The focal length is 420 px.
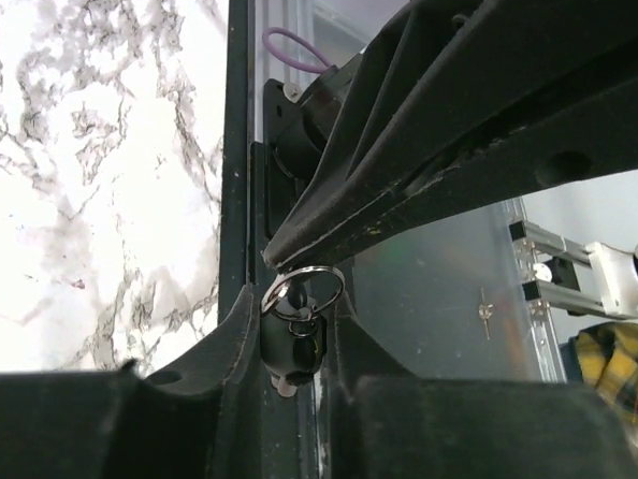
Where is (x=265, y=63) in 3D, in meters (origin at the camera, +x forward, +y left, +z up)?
(0.500, 0.063, 0.208)

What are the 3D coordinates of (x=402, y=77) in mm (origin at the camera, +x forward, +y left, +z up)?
(110, -22, 42)

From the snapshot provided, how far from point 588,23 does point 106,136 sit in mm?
364

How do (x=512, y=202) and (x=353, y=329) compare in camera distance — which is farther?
(x=512, y=202)

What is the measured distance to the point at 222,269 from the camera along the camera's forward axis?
1.232 feet

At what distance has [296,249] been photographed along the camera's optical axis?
117 mm

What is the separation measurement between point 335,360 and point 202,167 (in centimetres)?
34.4

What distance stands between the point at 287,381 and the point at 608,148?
3.80 inches

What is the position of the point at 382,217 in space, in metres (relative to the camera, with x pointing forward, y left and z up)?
(0.103, -0.016, 0.005)

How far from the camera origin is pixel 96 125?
34.8 centimetres

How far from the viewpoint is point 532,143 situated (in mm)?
80

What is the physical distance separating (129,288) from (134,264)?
0.065 ft

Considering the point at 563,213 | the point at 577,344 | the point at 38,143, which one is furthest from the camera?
the point at 563,213

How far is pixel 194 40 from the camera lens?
446 mm

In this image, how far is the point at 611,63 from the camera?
0.224ft

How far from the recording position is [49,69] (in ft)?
1.115

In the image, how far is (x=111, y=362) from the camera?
0.295m

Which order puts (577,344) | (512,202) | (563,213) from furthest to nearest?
(563,213) > (577,344) > (512,202)

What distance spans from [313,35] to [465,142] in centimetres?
55.1

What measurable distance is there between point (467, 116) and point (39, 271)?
30.7cm

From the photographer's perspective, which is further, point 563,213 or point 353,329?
point 563,213

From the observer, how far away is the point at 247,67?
0.481 m
